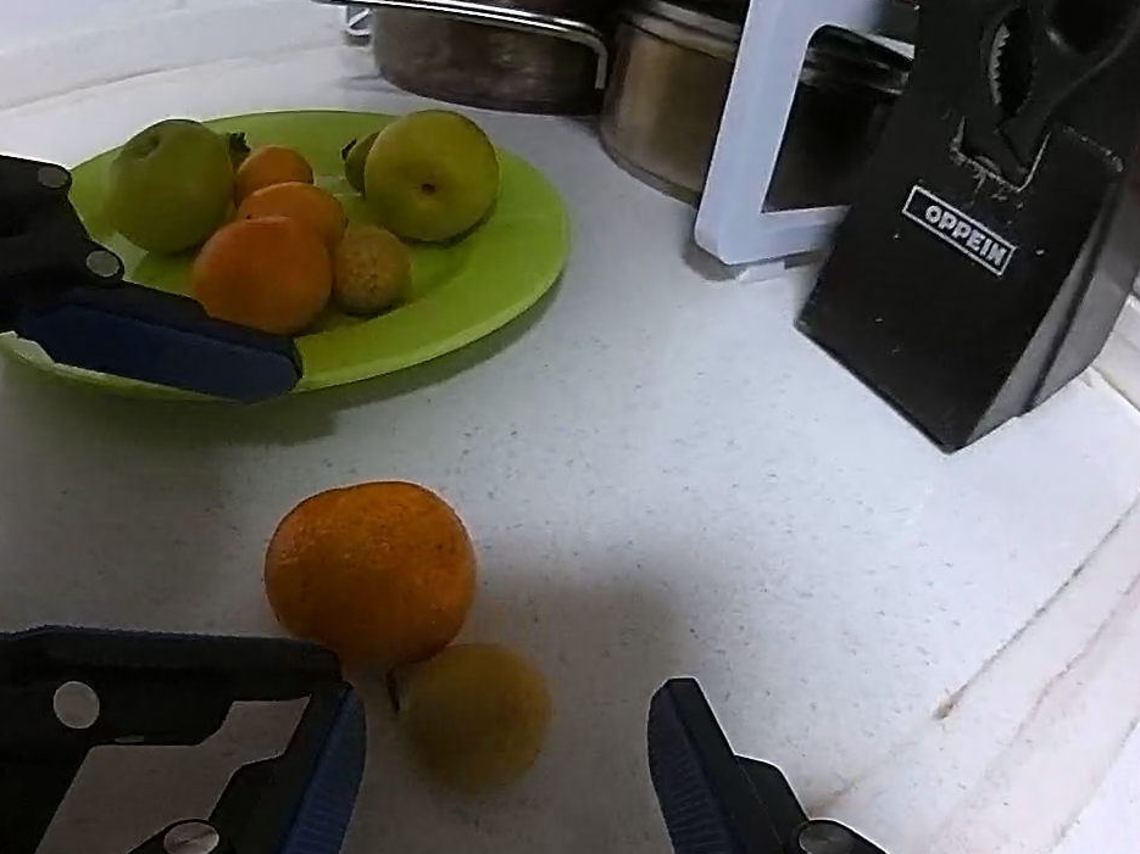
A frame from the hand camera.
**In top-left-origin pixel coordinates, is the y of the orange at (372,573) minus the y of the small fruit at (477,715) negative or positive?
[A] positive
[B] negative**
[B]

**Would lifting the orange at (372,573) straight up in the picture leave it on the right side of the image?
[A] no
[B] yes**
[A]

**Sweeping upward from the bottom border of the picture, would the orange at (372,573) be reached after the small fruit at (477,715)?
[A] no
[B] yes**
[B]

